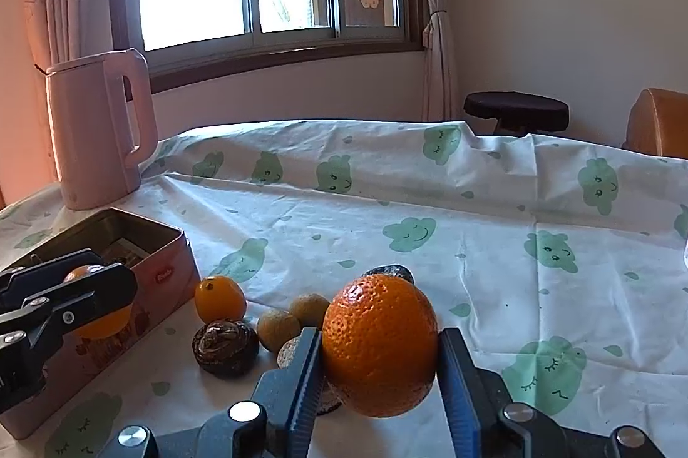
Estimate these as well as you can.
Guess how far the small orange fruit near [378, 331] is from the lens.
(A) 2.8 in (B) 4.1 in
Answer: (B)
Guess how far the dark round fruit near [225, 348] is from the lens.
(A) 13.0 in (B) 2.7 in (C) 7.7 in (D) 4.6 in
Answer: (C)
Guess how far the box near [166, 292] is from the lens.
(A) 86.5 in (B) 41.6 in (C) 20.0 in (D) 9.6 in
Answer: (D)
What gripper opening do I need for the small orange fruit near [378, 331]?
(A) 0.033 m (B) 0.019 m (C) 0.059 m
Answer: (A)
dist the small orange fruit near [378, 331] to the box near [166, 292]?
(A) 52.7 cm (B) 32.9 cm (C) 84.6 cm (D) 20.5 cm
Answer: (D)
